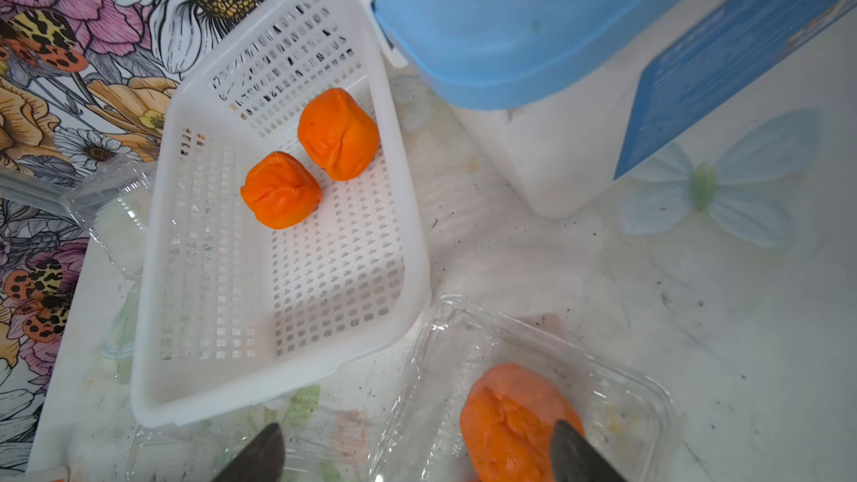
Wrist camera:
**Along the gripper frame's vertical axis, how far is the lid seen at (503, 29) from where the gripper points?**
The gripper's vertical error to the lid seen at (503, 29), expressed in its own frame, is 10.0 centimeters up.

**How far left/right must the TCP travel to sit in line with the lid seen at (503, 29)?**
Looks like 2.2 centimeters to the right.

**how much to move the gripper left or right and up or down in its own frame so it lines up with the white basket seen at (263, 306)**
Move the gripper 16.6 centimeters to the left and 11.4 centimeters down.

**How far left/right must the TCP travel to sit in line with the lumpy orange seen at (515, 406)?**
Looks like 5.2 centimeters to the right.

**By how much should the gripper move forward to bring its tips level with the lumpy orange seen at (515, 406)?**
5.5 centimeters forward.

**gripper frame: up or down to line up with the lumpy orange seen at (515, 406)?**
For pointing at the lumpy orange seen at (515, 406), the required vertical shift in the tool frame is down.

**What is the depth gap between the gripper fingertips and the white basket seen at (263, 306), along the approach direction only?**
Looks like 22.2 centimeters.

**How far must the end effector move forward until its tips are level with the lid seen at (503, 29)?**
3.5 centimeters or so.

